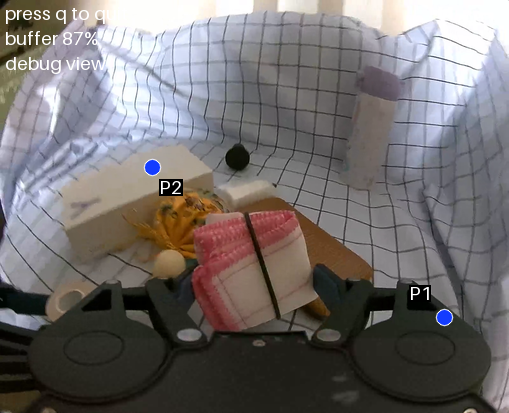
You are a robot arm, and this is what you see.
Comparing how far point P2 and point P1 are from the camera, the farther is point P2.
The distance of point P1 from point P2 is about 29.2 centimetres.
